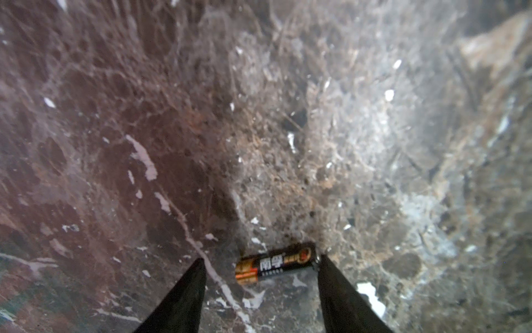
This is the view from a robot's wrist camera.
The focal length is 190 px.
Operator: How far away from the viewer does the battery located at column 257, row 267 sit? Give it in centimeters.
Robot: 9.5 cm
